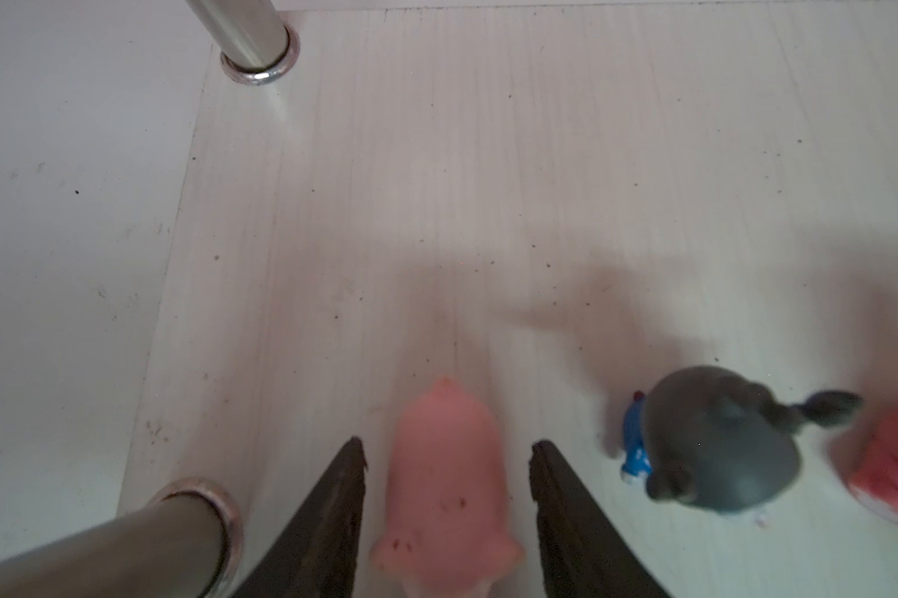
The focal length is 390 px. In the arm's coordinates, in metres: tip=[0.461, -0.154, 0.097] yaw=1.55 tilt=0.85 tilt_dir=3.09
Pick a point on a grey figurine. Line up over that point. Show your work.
Grey figurine: pixel (723, 440)
Going straight down, the gripper lands at: (446, 464)
Offset right in the picture ≈ 0.054 m
Offset up in the picture ≈ 0.007 m
Picture right, in the arm's axes = (cos(yaw), sin(yaw)) = (cos(1.55), sin(1.55)) = (0.021, 1.000)
Picture up, in the arm's axes = (-sin(yaw), cos(yaw)) = (-1.000, 0.021)
Move = offset right × picture right + offset up × picture up = 0.054 × (0.021, 1.000) + 0.007 × (-1.000, 0.021) = (-0.006, 0.054) m
Target = tip + move = (0.461, -0.154) + (-0.006, 0.054) = (0.455, -0.100) m
Distance to move = √((-0.006)² + 0.054²) = 0.054 m
Lined up before moving (within 0.02 m)? 0.054 ≥ 0.02, so no
